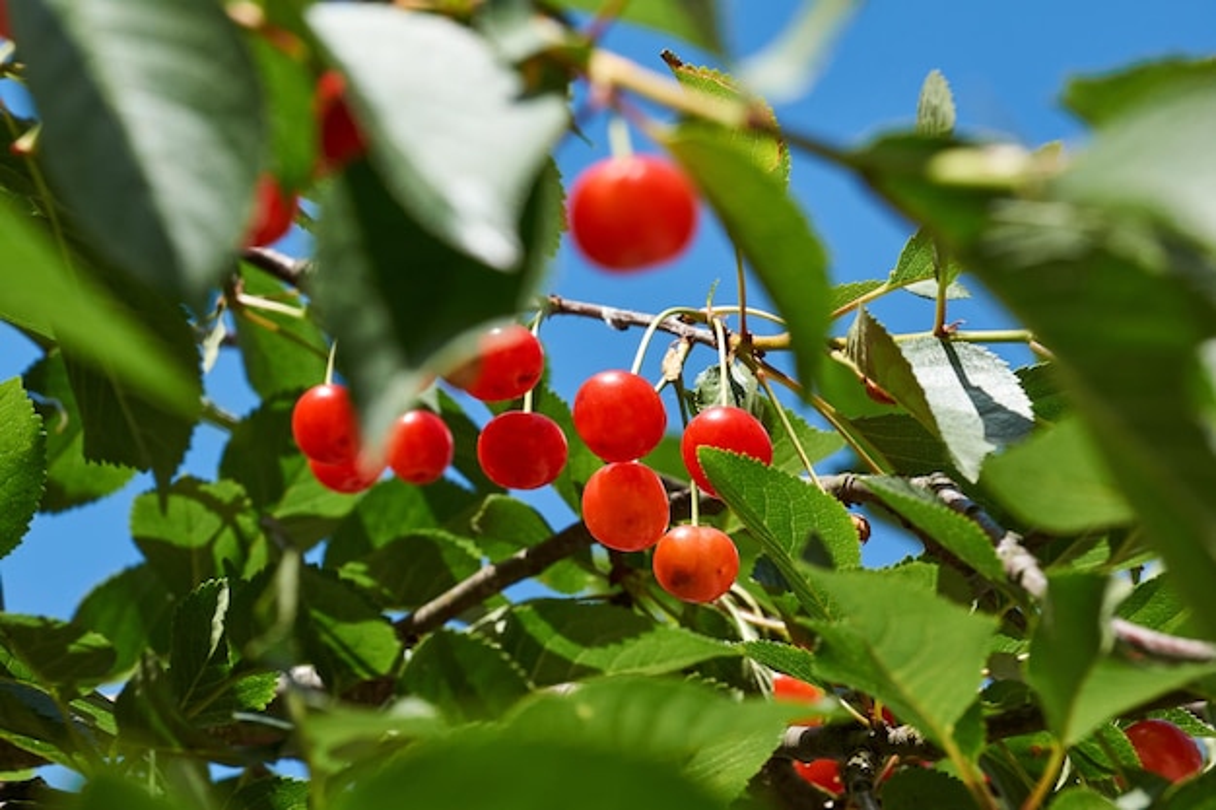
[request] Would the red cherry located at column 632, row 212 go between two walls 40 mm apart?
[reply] Yes.
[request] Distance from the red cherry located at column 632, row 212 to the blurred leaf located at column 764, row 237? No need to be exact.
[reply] 32 mm.
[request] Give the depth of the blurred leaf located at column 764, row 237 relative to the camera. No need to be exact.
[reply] 317 mm.
